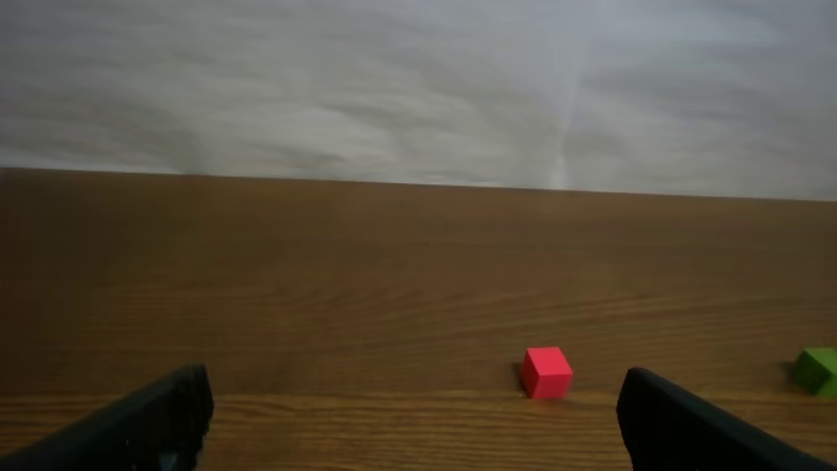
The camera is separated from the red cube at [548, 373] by 0.299 meters.
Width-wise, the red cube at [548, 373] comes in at 0.036 meters.
